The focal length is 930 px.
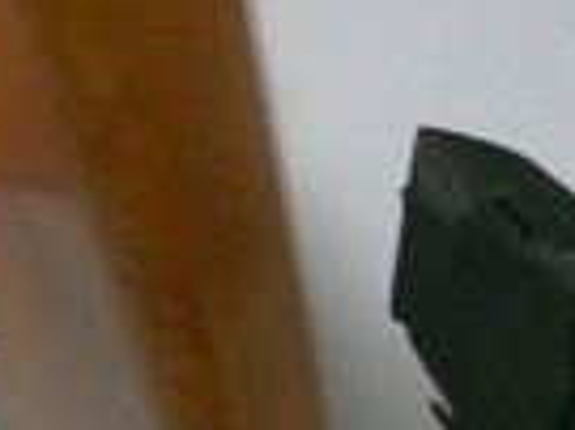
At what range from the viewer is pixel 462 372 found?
9.3cm

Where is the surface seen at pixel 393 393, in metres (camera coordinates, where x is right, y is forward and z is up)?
(0.023, 0.226, -0.041)

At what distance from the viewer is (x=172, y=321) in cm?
10.6

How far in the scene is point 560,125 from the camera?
0.289 meters

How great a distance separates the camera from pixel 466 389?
93 mm

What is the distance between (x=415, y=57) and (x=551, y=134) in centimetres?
4.8

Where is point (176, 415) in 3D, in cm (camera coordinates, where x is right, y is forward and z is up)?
(-1.4, 11.6, -2.5)

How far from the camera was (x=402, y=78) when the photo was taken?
0.299m

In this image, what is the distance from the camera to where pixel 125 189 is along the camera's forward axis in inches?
3.82

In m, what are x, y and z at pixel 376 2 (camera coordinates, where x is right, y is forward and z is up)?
(0.029, 0.324, 0.073)

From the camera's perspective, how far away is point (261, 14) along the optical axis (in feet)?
1.037

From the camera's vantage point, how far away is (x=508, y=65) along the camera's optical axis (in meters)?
0.306

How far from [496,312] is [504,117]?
0.694 ft

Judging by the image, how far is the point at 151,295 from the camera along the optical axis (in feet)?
0.343
